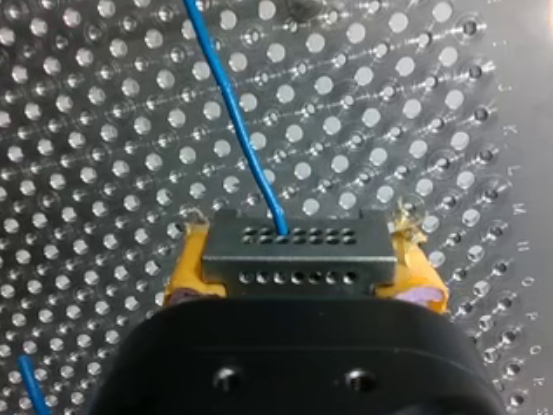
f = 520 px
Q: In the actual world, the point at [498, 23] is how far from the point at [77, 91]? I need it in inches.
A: It comes to 8.5 in.
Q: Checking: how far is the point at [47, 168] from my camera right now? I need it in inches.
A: About 12.0 in from the camera.
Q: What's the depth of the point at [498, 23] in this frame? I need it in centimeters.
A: I'd say 23.8 cm.
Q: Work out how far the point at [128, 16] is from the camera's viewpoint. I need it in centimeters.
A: I'd say 27.1 cm.
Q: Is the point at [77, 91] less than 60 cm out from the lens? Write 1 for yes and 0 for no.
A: 1
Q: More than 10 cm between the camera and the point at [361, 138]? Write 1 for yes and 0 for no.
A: 1
